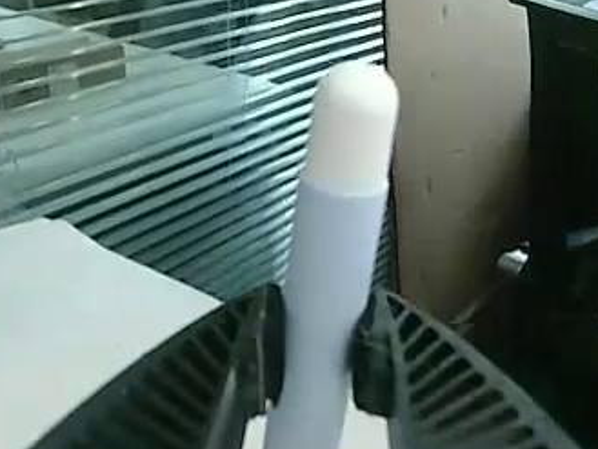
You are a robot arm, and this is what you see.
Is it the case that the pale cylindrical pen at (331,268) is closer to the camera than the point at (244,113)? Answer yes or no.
yes
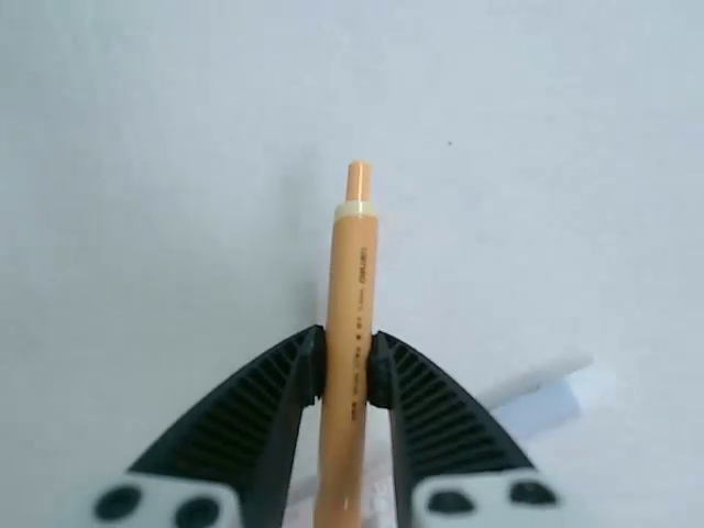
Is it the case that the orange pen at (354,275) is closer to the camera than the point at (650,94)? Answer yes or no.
yes
